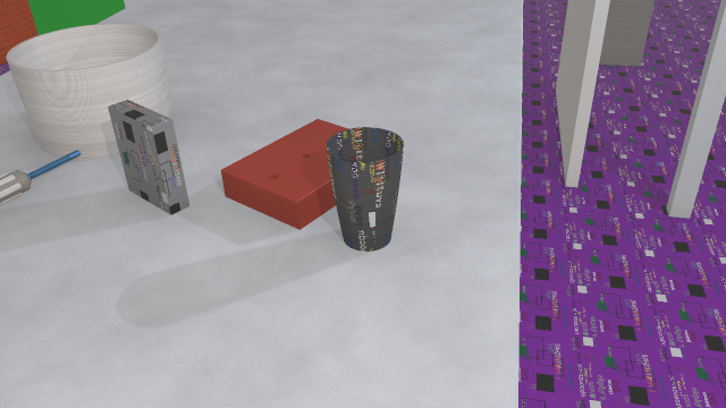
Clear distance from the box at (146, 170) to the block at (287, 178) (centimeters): 2.5
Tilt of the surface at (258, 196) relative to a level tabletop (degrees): 90
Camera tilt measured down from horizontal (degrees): 32
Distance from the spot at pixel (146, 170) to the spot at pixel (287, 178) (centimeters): 9.5
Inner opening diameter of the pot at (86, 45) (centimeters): 11.2
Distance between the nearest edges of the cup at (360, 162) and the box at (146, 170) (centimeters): 10.7
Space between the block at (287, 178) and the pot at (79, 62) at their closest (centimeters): 11.3
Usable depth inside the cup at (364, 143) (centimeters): 6.3
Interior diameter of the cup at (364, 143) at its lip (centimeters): 4.3
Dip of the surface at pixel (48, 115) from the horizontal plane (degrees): 88
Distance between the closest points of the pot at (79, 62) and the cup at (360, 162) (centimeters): 20.1
